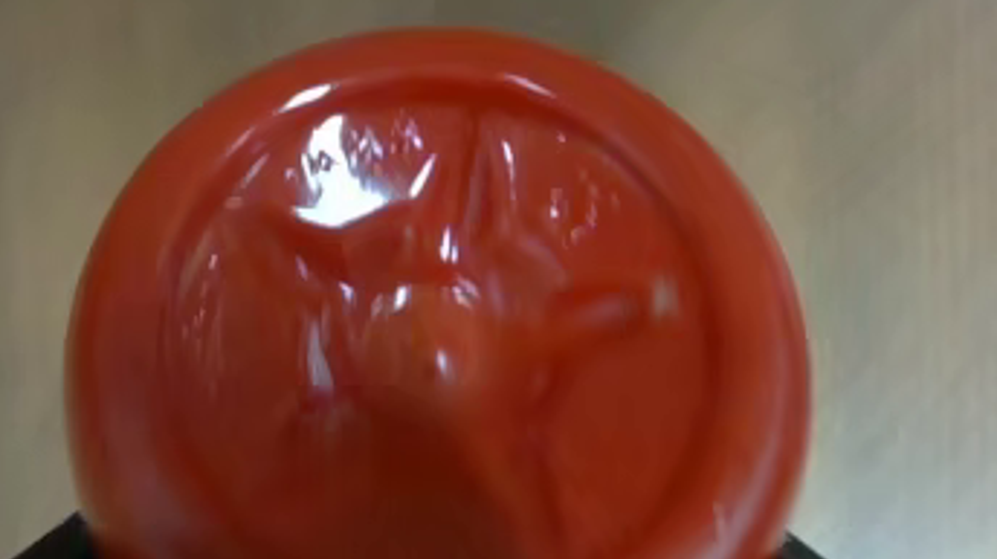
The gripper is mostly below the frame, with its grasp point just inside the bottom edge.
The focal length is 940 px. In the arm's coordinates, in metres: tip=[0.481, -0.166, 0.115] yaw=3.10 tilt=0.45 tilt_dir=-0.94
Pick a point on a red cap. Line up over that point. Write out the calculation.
Red cap: pixel (436, 372)
Spot straight below the gripper: (423, 554)
Offset right in the picture ~ 0.006 m
Offset up in the picture ~ 0.023 m
Picture right, in the arm's axes = (cos(yaw), sin(yaw)) = (cos(3.10), sin(3.10)) = (-0.999, 0.042)
Picture up, in the arm's axes = (-sin(yaw), cos(yaw)) = (-0.042, -0.999)
Move = offset right * picture right + offset up * picture up = 0.006 * (-0.999, 0.042) + 0.023 * (-0.042, -0.999) = (-0.007, -0.023) m
Target = tip + move = (0.481, -0.166) + (-0.007, -0.023) = (0.474, -0.189) m
Length of the move = sqrt((-0.007)**2 + (-0.023)**2) = 0.024 m
Already lined up (within 0.02 m)? 0.024 >= 0.02, so no
